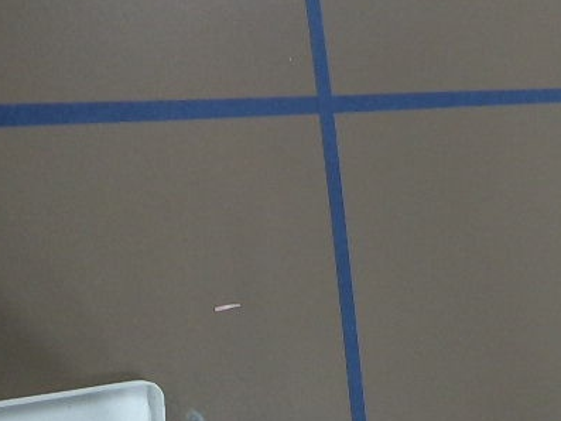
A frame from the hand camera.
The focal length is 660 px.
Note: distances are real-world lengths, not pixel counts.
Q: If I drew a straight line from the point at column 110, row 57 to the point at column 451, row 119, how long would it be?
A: ~0.224 m
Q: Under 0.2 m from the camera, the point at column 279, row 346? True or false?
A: false
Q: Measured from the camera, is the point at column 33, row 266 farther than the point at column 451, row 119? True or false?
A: false
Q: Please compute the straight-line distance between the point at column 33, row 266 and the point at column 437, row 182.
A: ~0.252 m
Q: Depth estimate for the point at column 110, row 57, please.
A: ~0.322 m
